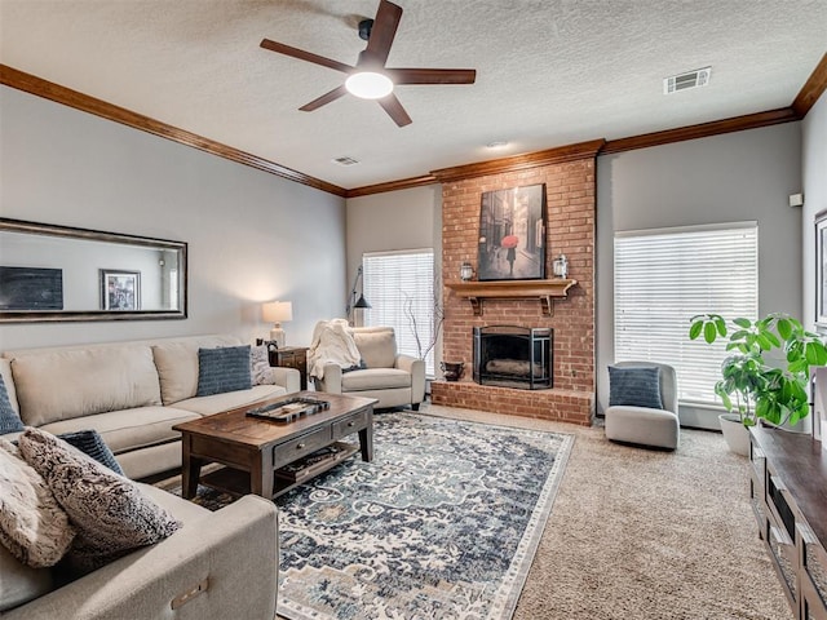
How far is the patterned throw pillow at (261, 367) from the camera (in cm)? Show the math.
Edge pixels: (259, 346), (262, 384)
Real span ≈ 38.0 cm
Span in the image = sqrt((262 - 259)^2 + (384 - 346)^2) = 38 px
Focal length ≈ 420 px
Distance from the camera = focal length * real span / span in the image = 420 * 38.0 / 38 = 420.0 cm
